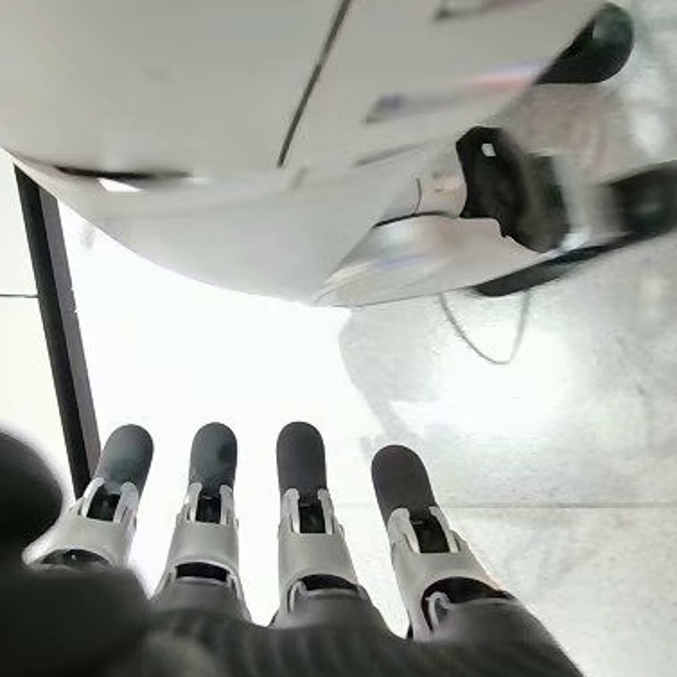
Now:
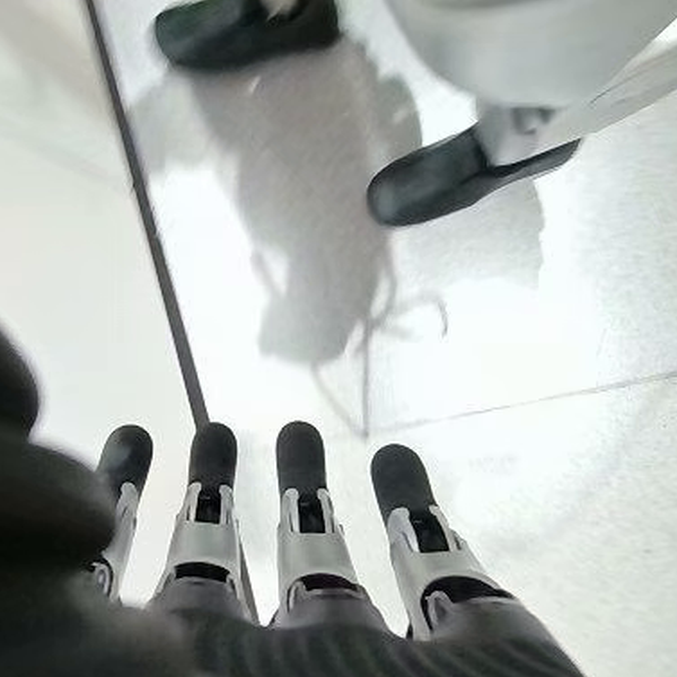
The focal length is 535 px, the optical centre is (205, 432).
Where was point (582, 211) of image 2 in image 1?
[392, 371]
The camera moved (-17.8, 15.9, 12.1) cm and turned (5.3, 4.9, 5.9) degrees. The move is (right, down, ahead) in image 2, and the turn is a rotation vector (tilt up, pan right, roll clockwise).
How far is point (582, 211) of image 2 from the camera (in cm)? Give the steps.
Match in image 1: (392, 371)
Lens distortion: small
Corrected for the turn = (392, 371) rotated by (-5.3, -4.9, -5.9) degrees = (336, 406)
Parallax in x = 336 − 582 = -246 px
Pixels from centre = 336 − 205 = 131 px
Depth = (focal length × move right − pixels from centre × move ahead) ÷ parallax = (535 × (-17.8) − 131 × 12.1) ÷ (-246) = (-9523 − 1585.1) ÷ (-246) = -11108.1 ÷ (-246) = 45.2 cm
